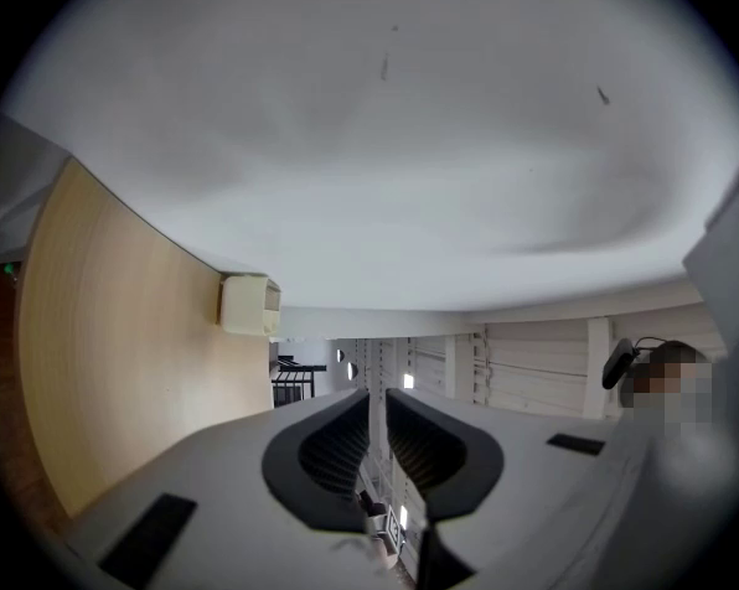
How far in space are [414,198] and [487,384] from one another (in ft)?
7.494

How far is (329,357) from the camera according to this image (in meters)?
6.034

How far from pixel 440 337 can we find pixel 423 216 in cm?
272.7

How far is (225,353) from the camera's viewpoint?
1.317 ft

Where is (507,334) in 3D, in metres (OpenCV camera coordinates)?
(1.371, 0.386, 1.591)

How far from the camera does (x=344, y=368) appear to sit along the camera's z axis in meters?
6.036

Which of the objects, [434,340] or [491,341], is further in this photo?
[434,340]

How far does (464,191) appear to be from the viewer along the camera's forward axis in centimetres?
15.7

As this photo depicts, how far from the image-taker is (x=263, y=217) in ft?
0.675

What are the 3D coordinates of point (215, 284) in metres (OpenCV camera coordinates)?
(-0.346, -0.024, 0.351)

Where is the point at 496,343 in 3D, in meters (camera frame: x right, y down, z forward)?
(1.334, 0.514, 1.712)

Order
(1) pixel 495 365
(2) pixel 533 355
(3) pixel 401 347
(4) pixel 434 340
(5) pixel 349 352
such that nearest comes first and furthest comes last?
(2) pixel 533 355 → (1) pixel 495 365 → (4) pixel 434 340 → (3) pixel 401 347 → (5) pixel 349 352

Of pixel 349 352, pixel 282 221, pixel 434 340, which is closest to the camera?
pixel 282 221

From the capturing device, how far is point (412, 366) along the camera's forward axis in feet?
10.964

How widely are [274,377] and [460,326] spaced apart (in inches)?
128.74

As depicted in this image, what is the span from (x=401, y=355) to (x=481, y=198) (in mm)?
3736

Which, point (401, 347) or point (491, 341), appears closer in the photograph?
point (491, 341)

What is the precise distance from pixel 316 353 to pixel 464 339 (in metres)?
5.067

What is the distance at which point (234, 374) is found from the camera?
0.454 m

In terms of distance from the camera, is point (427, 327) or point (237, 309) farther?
point (427, 327)

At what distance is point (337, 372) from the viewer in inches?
235.08

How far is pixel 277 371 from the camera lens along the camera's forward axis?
3530 millimetres

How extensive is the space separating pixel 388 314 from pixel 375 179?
1435 millimetres
